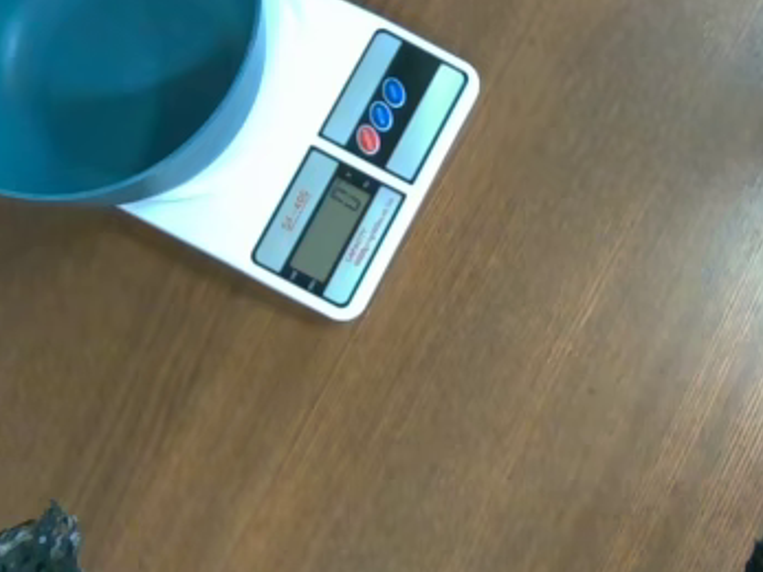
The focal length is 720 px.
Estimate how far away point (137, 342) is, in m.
0.381
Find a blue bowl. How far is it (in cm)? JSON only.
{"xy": [71, 58], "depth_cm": 36.2}
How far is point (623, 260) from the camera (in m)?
0.377
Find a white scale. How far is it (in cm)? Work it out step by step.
Position in the image: (300, 205)
Edge pixels: (238, 268), (373, 16)
Size in the image = √((373 - 238)² + (268 - 16)²) = 286 px
Real size ≈ 15.1 cm
Depth = focal length · real size / size in the image = 720 · 15.1 / 286 = 38.0 cm
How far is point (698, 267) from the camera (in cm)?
37.5
